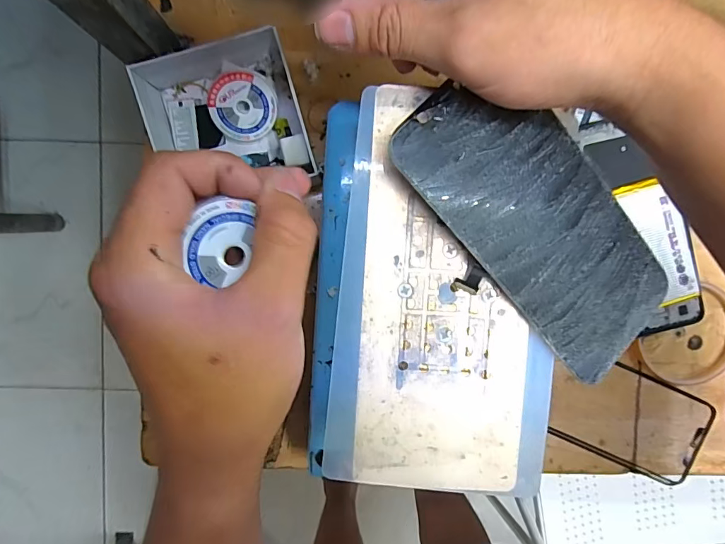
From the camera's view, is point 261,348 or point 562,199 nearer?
point 261,348

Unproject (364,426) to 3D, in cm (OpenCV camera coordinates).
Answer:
(0.1, 7.4, 20.4)

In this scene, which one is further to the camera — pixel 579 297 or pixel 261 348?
pixel 579 297

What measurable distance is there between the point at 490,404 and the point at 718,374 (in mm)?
270

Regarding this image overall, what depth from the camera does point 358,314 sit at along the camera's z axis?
0.663 ft

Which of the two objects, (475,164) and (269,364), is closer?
(269,364)

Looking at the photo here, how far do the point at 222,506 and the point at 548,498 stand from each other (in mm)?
648

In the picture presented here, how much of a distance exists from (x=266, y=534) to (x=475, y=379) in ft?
3.57

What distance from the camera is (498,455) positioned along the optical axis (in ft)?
0.68

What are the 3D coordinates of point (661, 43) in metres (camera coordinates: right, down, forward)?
(0.103, -0.079, 0.147)

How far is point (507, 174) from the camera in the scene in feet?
0.63

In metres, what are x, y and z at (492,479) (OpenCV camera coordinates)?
(0.063, 0.101, 0.207)

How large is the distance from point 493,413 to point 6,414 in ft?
4.40

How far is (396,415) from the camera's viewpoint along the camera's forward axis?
20.4 cm

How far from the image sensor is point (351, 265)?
7.89 inches

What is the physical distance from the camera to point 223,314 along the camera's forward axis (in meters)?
0.15

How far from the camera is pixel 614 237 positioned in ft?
0.69

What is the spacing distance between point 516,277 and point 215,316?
13.2cm

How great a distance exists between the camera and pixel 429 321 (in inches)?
8.00

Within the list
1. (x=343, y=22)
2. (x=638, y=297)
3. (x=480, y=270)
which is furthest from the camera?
(x=638, y=297)

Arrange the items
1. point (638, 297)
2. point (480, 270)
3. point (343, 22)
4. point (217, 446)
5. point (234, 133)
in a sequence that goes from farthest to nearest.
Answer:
point (234, 133)
point (638, 297)
point (480, 270)
point (343, 22)
point (217, 446)

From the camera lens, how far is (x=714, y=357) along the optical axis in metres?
0.35

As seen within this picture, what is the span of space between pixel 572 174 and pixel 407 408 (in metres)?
0.14
